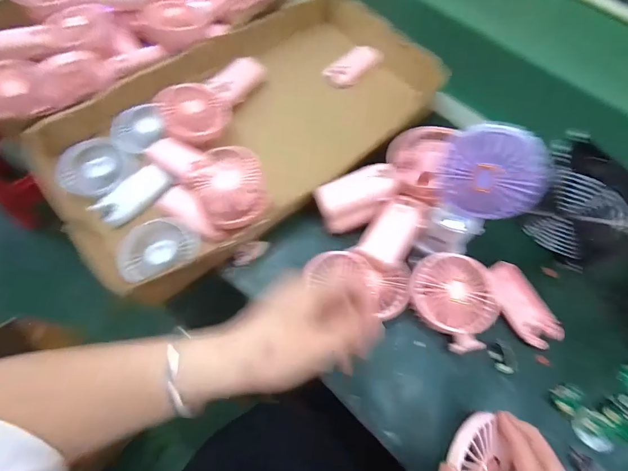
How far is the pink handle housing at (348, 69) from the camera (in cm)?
55.6
